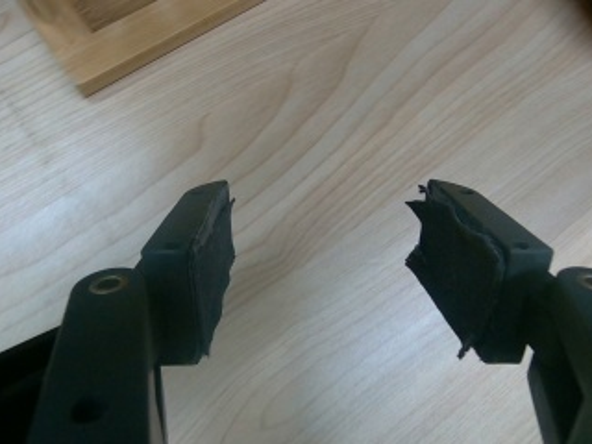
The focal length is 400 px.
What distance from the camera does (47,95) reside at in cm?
18.6

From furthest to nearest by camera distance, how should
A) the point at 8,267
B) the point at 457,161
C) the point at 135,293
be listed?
the point at 457,161 → the point at 8,267 → the point at 135,293

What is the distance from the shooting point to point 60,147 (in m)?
0.181

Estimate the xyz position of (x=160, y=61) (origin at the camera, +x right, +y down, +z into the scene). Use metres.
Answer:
(-0.066, -0.078, 0.196)

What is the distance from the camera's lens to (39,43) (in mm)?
191

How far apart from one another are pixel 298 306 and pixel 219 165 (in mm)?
74

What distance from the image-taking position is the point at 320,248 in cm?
18.4

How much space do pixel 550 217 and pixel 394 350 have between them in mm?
106

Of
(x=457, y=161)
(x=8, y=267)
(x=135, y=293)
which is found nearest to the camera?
(x=135, y=293)

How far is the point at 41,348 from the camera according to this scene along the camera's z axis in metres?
0.070

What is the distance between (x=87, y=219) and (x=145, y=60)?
80 millimetres

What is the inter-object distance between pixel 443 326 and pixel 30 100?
216mm

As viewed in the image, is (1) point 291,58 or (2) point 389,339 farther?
(1) point 291,58

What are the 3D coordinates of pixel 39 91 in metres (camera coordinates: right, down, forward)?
(-0.119, -0.061, 0.186)

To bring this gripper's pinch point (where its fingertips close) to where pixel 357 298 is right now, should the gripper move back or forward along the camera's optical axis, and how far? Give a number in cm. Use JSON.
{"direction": "forward", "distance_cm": 7.3}

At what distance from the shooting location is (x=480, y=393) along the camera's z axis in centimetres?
17.7

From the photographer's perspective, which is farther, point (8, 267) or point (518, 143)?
point (518, 143)

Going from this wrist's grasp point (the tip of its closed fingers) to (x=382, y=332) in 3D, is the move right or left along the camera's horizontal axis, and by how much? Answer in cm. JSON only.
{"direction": "right", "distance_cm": 3.3}

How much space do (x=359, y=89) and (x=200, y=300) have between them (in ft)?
0.518

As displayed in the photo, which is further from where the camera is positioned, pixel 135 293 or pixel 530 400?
pixel 530 400

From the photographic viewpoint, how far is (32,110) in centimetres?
18.4

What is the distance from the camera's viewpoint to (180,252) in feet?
0.252

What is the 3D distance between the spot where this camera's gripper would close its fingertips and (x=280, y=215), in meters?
0.079

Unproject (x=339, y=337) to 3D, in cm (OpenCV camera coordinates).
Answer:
(1.9, 5.1, 17.6)

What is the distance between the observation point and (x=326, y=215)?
0.188 m

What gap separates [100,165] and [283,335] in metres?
0.112

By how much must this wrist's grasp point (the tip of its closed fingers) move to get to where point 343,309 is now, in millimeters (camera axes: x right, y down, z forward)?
(15, 44, 71)
